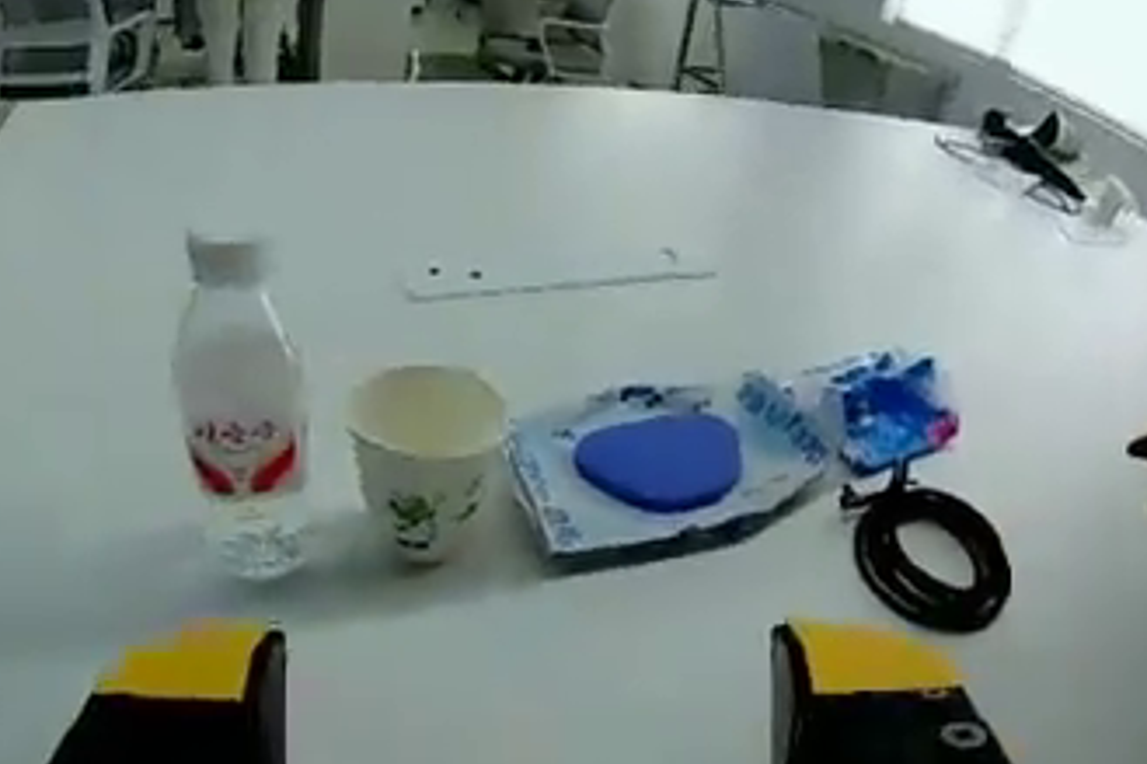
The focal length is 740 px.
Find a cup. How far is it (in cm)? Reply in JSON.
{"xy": [427, 423], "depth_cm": 33.3}
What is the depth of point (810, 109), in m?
1.40
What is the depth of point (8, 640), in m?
0.26
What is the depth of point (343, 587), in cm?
33.0
